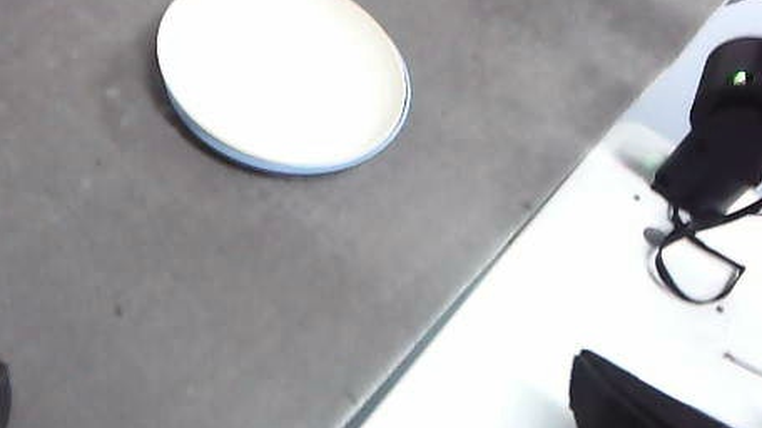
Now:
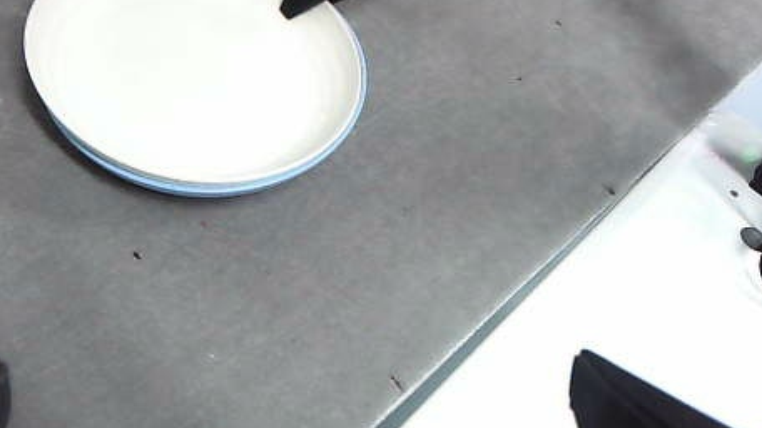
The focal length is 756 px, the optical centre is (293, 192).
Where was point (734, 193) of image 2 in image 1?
[636, 197]
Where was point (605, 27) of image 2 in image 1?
[518, 56]
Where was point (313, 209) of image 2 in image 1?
[268, 253]
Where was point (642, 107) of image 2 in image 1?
[554, 127]
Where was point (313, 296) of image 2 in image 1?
[273, 329]
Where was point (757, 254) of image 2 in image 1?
[656, 251]
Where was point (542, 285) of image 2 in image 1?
[470, 297]
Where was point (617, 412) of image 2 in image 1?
on the gripper
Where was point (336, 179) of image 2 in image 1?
[286, 223]
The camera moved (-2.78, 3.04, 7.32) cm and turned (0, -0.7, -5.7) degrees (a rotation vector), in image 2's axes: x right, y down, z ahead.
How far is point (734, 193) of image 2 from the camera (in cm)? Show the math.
In image 1: (636, 197)
Lens distortion: small
With the camera's turn undone = (636, 197) rotated by (0, 0.7, 5.7) degrees = (645, 232)
Shift in x = 645 − 734 = -89 px
Pixels from centre = 645 − 293 = 352 px
Depth = (focal length × move right − pixels from centre × move ahead) ÷ shift = (756 × (-2.78) − 352 × 7.32) ÷ (-89) = (-2101.68 − 2576.64) ÷ (-89) = -4678.32 ÷ (-89) = 52.6 cm
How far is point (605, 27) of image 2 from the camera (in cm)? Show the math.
In image 1: (518, 56)
Lens distortion: small
With the camera's turn undone = (518, 56) rotated by (0, 0.7, 5.7) degrees = (541, 79)
Shift in x = 541 − 605 = -64 px
Pixels from centre = 541 − 293 = 248 px
Depth = (focal length × move right − pixels from centre × move ahead) ÷ shift = (756 × (-2.78) − 248 × 7.32) ÷ (-64) = (-2101.68 − 1815.36) ÷ (-64) = -3917.04 ÷ (-64) = 61.2 cm
